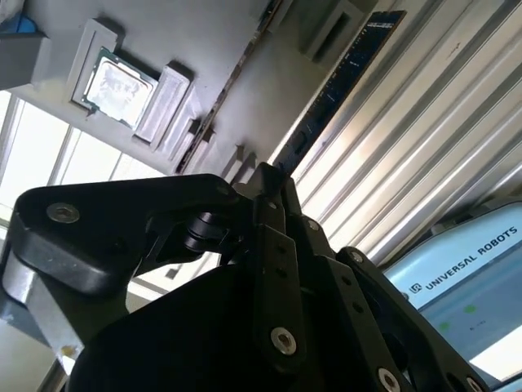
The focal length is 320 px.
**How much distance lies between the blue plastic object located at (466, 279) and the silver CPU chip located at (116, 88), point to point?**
30.2cm.

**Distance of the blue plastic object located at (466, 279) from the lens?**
26.6cm.

